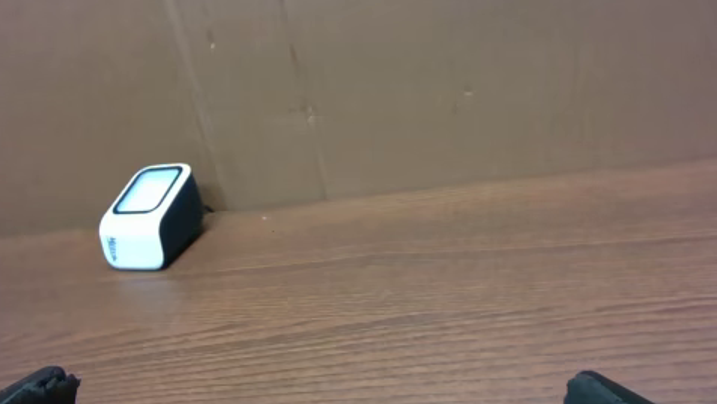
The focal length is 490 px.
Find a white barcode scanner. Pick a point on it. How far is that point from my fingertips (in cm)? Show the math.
Where the fingertips would meet: pixel (330, 394), depth ≈ 9.5 cm
White barcode scanner: pixel (149, 226), depth ≈ 55.2 cm
Ahead = object depth − fingertip depth = 55.2 − 9.5 = 45.7 cm
Right of the fingertips ≈ -20.5 cm
Down from the fingertips ≈ -2.1 cm
Straight-line distance = √(ahead² + right² + down²) = √(45.7² + (-20.5)² + (-2.1)²) = 50.1 cm
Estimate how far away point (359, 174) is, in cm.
64.0
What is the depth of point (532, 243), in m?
0.465
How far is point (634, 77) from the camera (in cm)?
52.8
